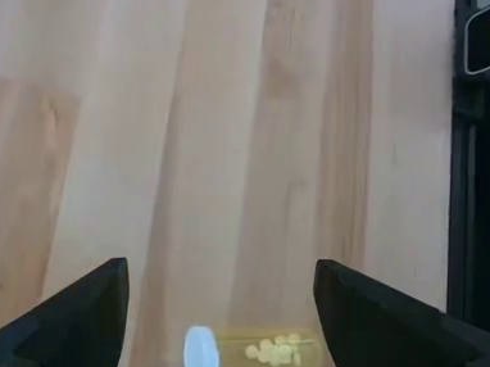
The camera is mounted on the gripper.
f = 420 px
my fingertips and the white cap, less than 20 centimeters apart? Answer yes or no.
Yes.

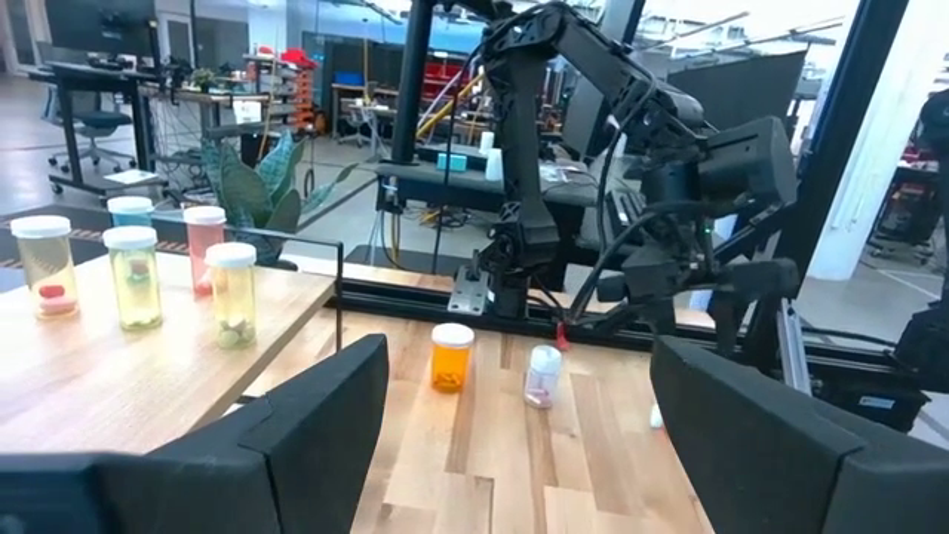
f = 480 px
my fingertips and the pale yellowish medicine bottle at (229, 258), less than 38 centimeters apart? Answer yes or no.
Yes.

